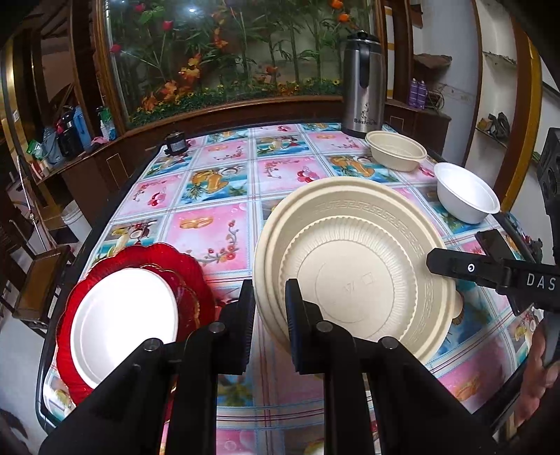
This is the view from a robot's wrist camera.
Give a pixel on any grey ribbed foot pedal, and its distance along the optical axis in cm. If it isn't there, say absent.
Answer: absent
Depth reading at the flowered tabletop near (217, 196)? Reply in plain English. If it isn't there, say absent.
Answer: About 36.6 cm.
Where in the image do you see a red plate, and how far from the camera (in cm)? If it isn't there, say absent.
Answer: (181, 269), 20.8 cm
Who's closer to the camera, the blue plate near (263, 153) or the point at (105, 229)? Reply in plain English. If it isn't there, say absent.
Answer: absent
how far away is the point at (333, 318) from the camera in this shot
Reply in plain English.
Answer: The point at (333, 318) sits about 14.1 cm away.
